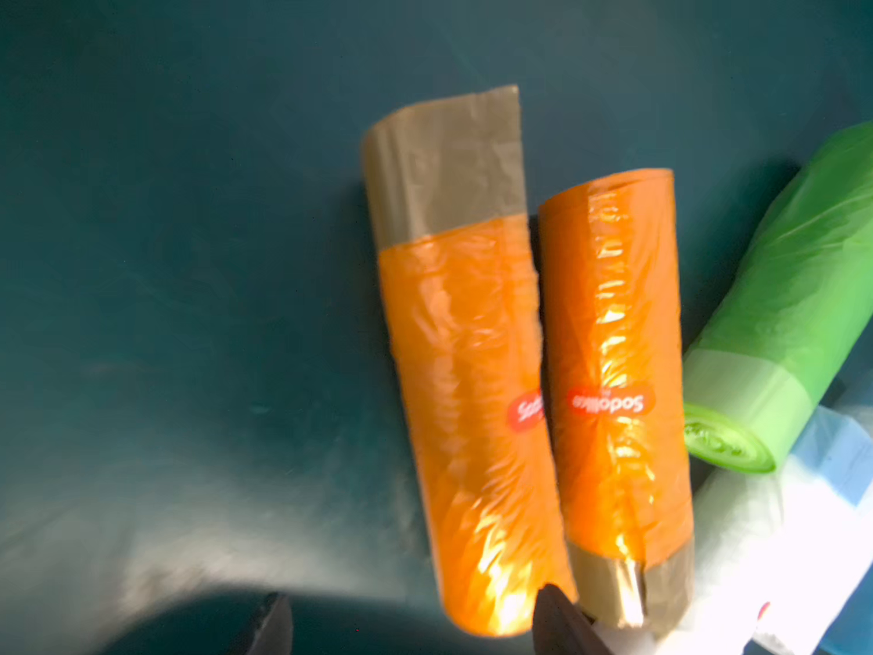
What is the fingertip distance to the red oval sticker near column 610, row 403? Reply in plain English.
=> 8.0 centimeters.
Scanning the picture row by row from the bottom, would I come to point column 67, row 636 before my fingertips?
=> Yes.
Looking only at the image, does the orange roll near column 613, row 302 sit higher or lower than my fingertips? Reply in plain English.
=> The orange roll near column 613, row 302 is higher in the image.
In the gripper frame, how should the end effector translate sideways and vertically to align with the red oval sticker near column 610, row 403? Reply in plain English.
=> The sideways and vertical offset from the gripper's axis to the red oval sticker near column 610, row 403 is 6.3 centimeters right and 2.5 centimeters up.
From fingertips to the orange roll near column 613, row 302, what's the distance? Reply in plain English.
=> The fingertips are 9.6 centimeters from the orange roll near column 613, row 302.
